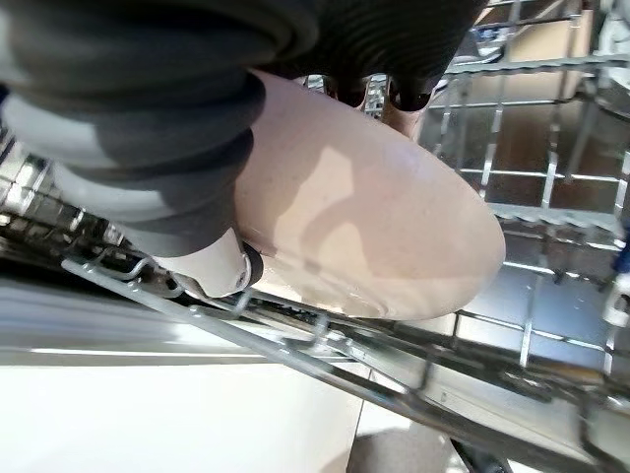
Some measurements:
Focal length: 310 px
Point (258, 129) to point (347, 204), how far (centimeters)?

2.9 cm

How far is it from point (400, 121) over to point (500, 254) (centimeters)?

6.1 cm

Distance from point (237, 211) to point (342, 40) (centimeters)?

4.8 cm

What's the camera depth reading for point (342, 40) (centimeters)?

7.1 cm

